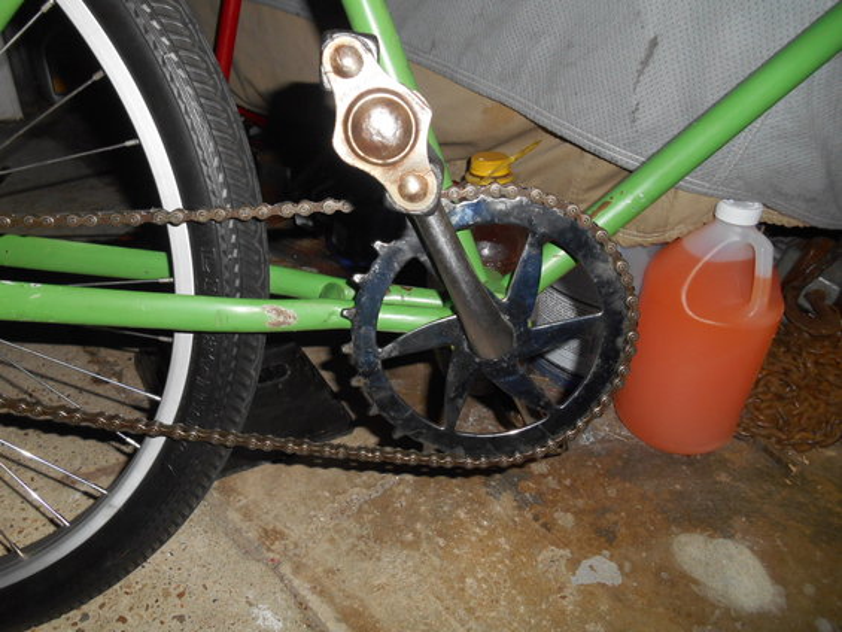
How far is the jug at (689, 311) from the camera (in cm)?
72.8
